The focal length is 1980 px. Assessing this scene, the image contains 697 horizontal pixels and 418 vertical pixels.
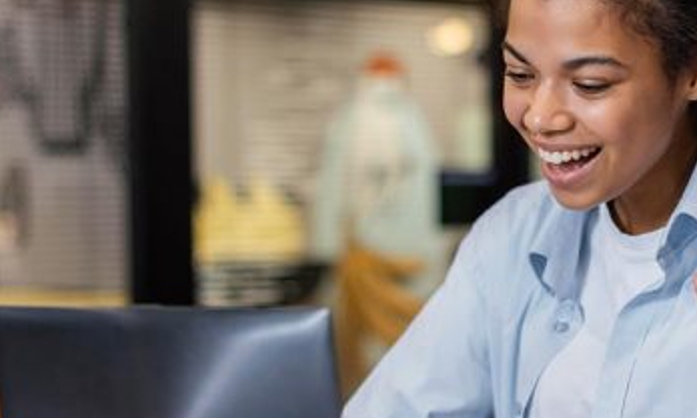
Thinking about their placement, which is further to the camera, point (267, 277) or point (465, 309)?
point (267, 277)

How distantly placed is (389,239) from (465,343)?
2.99 m

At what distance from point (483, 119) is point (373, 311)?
2.14ft

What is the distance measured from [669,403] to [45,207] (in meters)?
2.95

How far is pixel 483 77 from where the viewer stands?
18.1 feet

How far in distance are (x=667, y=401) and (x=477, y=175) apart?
3405 millimetres

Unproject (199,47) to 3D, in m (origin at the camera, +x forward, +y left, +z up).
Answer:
(5.06, 0.37, 0.41)

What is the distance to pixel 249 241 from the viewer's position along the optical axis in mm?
5137

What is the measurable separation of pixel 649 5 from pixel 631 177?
0.19 meters

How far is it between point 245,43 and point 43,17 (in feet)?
1.79

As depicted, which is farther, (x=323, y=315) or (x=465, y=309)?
(x=465, y=309)

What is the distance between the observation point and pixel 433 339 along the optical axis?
235 cm

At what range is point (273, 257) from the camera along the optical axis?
5170 mm

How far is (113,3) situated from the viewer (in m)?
4.95

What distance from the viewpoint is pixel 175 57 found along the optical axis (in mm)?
4990

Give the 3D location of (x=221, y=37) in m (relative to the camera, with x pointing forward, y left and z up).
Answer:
(5.10, 0.32, 0.44)

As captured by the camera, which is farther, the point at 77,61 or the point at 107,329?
the point at 77,61

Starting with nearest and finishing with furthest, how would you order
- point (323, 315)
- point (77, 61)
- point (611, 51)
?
point (323, 315)
point (611, 51)
point (77, 61)

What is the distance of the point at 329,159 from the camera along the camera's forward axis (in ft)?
17.2

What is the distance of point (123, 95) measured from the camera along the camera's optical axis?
4966 millimetres

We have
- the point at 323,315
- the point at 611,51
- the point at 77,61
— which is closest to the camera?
the point at 323,315

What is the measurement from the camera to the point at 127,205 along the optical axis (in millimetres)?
4970

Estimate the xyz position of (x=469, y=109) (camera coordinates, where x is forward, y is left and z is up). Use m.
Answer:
(5.50, -0.34, 0.28)
